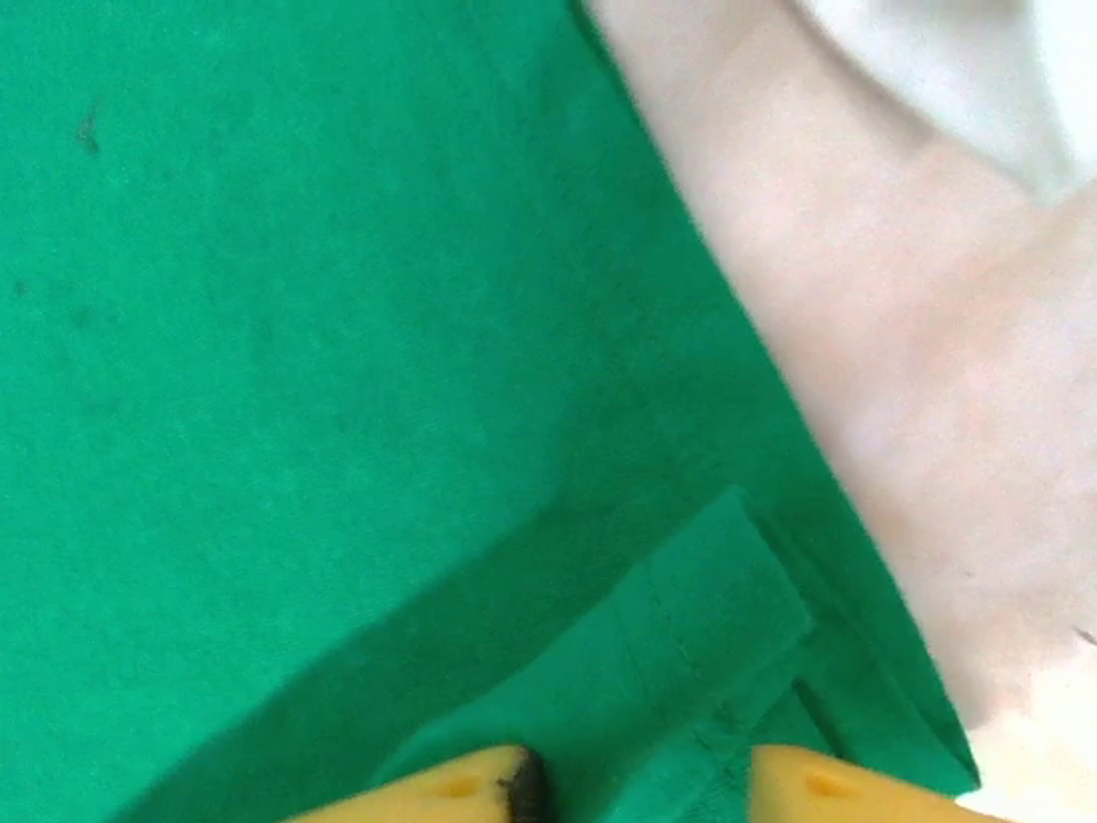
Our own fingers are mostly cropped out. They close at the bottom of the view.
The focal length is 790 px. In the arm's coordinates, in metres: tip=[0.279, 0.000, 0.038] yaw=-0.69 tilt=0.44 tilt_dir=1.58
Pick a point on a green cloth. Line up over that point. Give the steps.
Green cloth: at (410, 458)
Where the gripper would land: (660, 759)
Error right in the image: about -0.048 m
Error up in the image: about 0.036 m
Image right, in the arm's axes = (cos(yaw), sin(yaw)) = (cos(-0.69), sin(-0.69)) = (0.771, -0.637)
Image up, in the arm's axes = (-sin(yaw), cos(yaw)) = (0.637, 0.771)
Move = error right * image right + error up * image up = -0.048 * (0.771, -0.637) + 0.036 * (0.637, 0.771) = (-0.014, 0.058) m
Target = tip + move = (0.279, 0.000) + (-0.014, 0.058) = (0.265, 0.058) m
Length of the move = sqrt((-0.014)^2 + 0.058^2) = 0.060 m
Lined up to begin with (within 0.02 m)? 0.060 >= 0.02, so no
